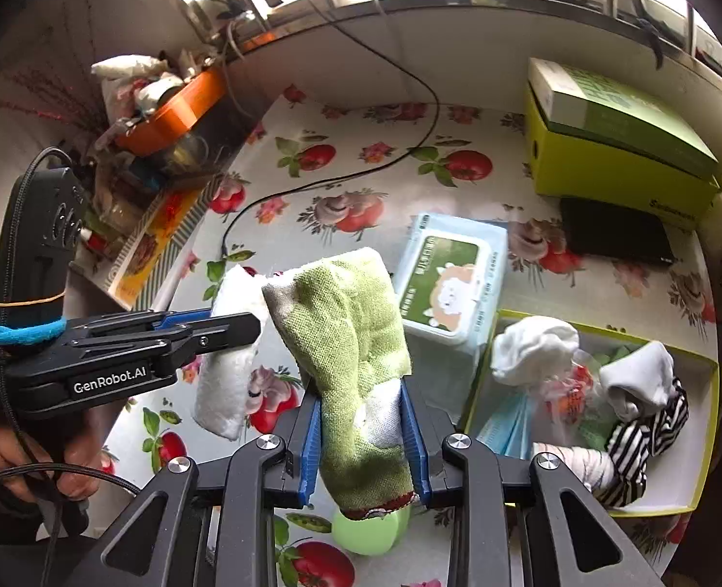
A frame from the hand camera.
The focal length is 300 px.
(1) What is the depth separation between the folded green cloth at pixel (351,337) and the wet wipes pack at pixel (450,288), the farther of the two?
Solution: 11.2 centimetres farther.
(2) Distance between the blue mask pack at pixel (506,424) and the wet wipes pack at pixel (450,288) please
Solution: About 11.6 centimetres.
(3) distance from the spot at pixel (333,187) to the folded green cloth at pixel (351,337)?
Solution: Around 35.3 centimetres, point to point.
